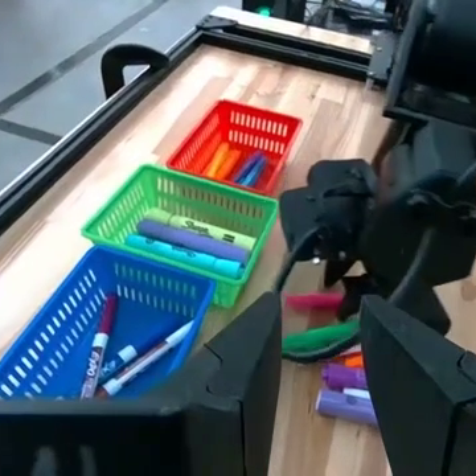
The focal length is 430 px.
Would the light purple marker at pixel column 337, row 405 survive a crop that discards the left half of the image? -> yes
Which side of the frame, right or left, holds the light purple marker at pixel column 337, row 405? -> right
